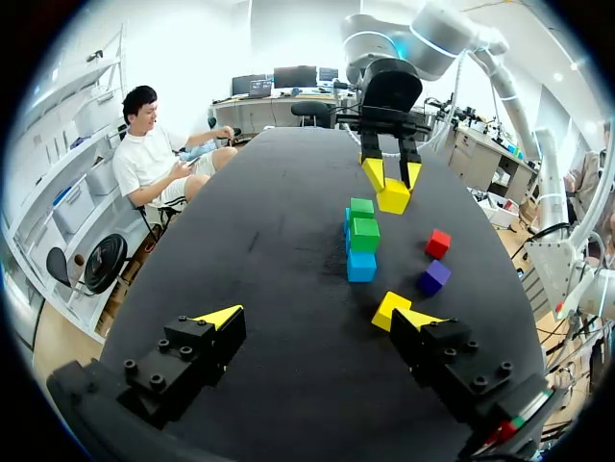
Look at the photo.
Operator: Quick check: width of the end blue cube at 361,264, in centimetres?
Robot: Approximately 3.4 centimetres
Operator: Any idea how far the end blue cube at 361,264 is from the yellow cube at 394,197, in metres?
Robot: Approximately 0.086 metres
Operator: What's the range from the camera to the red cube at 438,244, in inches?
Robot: Approximately 10.4 inches
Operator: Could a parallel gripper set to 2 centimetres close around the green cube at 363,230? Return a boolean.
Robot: False
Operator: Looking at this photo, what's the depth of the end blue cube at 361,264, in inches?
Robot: Approximately 9.1 inches
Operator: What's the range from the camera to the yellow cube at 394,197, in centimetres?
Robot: Approximately 21.9 centimetres
